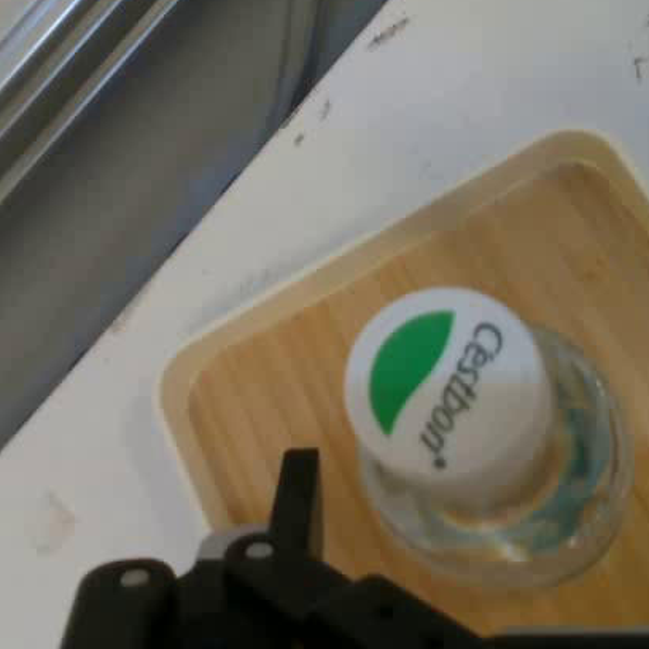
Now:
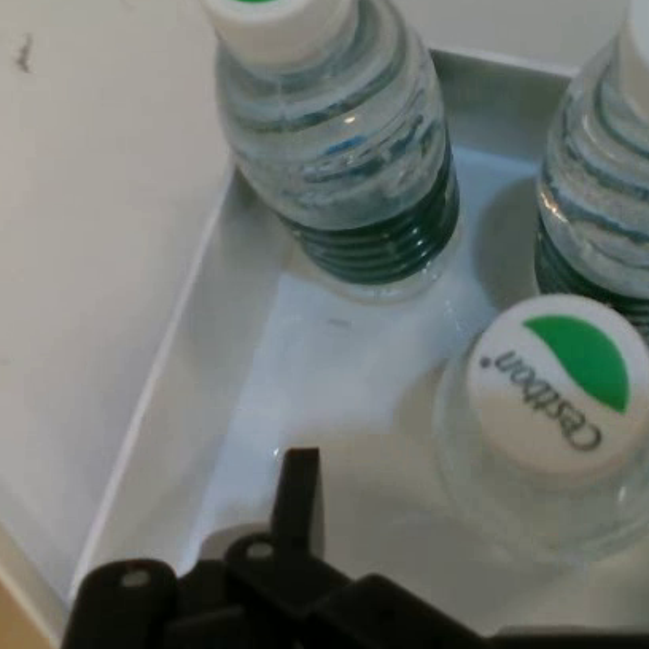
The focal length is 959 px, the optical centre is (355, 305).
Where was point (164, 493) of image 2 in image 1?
out of view
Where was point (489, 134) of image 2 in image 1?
out of view
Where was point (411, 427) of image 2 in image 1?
out of view
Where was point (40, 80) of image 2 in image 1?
out of view
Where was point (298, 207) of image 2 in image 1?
out of view
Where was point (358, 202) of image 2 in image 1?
out of view
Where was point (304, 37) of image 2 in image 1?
out of view
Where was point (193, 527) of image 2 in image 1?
out of view
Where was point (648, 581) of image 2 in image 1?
out of view
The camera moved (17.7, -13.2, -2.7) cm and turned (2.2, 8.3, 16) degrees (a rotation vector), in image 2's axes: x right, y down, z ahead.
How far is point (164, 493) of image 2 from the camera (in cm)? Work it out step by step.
In image 1: out of view, so can't triangulate
Depth by eye ≈ 32.9 cm
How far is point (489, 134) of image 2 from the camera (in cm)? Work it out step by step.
In image 1: out of view, so can't triangulate
Depth by eye ≈ 36.3 cm
